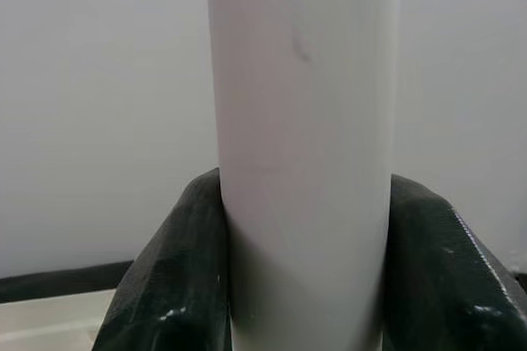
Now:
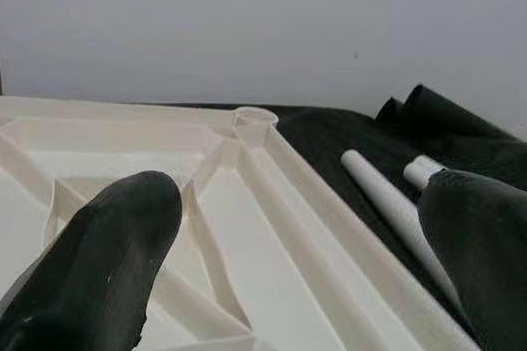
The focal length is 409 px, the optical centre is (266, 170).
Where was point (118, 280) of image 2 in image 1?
on the gripper
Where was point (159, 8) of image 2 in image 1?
[46, 187]
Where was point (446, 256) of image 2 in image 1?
on the gripper
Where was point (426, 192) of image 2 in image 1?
on the gripper
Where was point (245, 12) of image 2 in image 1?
[150, 178]
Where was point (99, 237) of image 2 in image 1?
on the gripper
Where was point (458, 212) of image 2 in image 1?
on the gripper
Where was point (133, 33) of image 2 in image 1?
[14, 217]
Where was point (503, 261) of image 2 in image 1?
on the gripper
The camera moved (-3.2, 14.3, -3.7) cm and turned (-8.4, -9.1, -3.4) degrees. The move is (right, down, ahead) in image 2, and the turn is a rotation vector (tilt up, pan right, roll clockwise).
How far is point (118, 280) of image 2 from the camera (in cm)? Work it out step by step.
Same point in image 1: it moves with the camera, so can't triangulate
Depth ≈ 6.7 cm
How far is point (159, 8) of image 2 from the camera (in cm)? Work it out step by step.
Same point in image 1: (46, 187)
Lens distortion: small
With the camera's turn undone = (46, 187) rotated by (8.4, 9.1, 3.4) degrees = (124, 117)
Parallax in y = 117 − 8 = 109 px
Pixels from centre = 117 − 170 = -53 px
Depth = (focal length × move down − pixels from centre × move ahead) ÷ parallax = (409 × 14.3 − (-53) × (-3.7)) ÷ 109 = (5848.7 − 196.1) ÷ 109 = 5652.6 ÷ 109 = 51.9 cm
